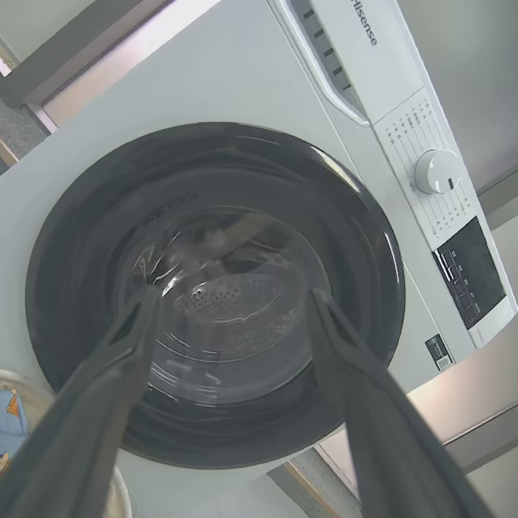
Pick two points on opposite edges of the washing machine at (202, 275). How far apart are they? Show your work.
Actual size: about 53.1 cm
Endpoints: (76, 115), (327, 435)
Size in the image = sqrt((327 - 76)^2 + (435 - 115)^2) = 407 px
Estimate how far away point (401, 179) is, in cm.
45.5
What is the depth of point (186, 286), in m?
0.527
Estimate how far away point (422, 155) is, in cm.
45.2
